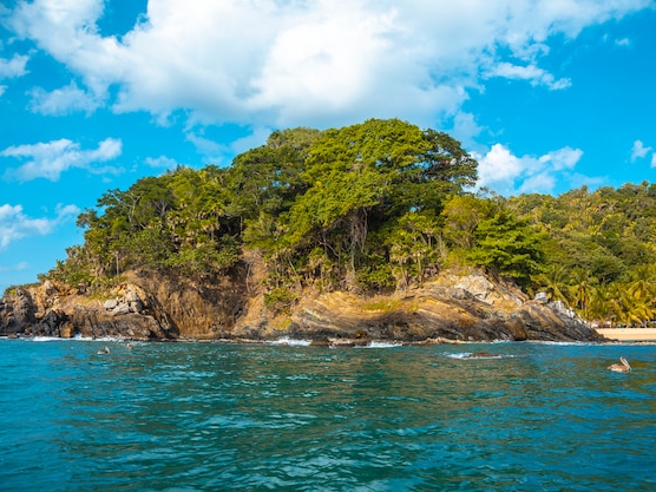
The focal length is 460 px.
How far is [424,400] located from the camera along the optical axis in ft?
44.7

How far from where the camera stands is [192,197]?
195ft

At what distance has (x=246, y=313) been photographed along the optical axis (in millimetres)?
55779

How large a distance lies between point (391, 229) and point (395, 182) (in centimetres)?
506

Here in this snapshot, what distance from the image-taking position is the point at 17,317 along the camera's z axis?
191ft

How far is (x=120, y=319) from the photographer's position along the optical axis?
5275 centimetres

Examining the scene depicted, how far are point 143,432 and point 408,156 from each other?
134 ft

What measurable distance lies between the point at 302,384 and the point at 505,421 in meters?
8.06

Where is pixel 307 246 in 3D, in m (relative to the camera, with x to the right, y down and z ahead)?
(-2.38, -0.01, 53.37)

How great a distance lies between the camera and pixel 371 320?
43146mm

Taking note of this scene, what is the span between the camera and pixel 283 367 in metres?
22.6

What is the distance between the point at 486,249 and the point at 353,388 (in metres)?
32.4

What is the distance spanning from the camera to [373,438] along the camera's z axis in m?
9.84

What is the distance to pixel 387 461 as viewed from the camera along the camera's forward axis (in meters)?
8.36

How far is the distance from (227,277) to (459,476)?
5418cm

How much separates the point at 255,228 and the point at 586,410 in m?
44.5

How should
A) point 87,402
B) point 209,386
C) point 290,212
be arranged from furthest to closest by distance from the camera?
point 290,212 > point 209,386 > point 87,402

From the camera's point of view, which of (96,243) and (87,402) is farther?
(96,243)

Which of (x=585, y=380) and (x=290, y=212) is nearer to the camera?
(x=585, y=380)

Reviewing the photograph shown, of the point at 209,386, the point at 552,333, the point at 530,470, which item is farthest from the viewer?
the point at 552,333

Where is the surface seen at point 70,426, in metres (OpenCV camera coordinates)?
(-6.05, 4.24, 10.96)

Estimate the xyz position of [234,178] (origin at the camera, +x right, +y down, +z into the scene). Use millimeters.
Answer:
(-12140, -8724, 60012)

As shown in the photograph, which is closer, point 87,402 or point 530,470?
point 530,470
